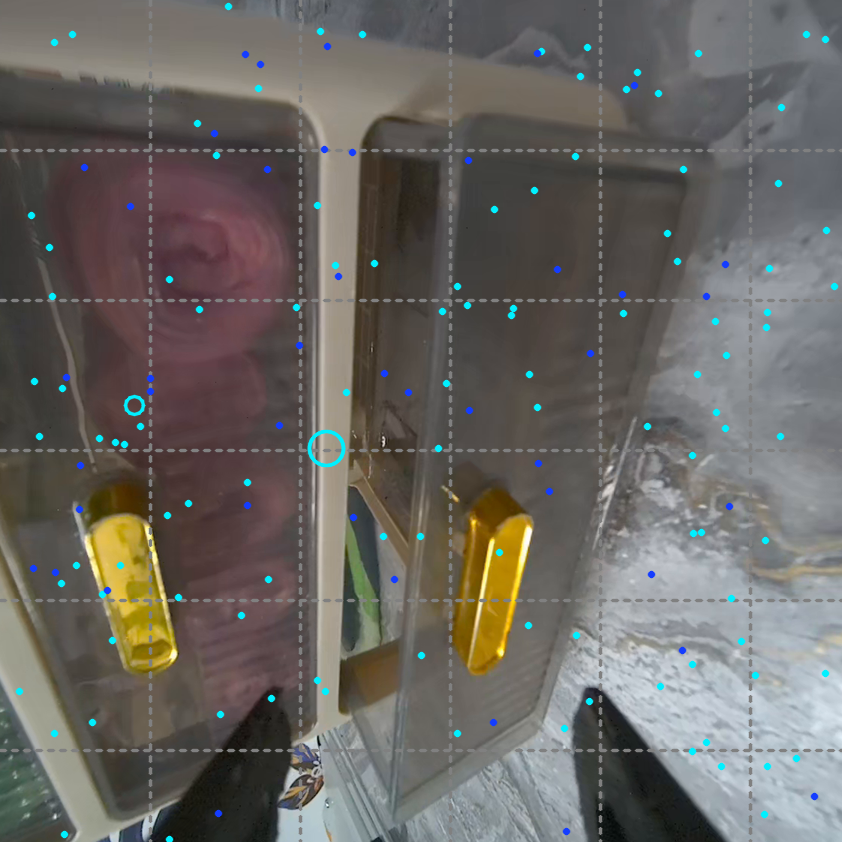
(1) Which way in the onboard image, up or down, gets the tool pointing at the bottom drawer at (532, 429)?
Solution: Up.
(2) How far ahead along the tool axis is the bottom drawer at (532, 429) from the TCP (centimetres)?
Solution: 4.1 centimetres.
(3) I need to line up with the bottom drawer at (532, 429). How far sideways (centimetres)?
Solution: Right 2.1 centimetres.
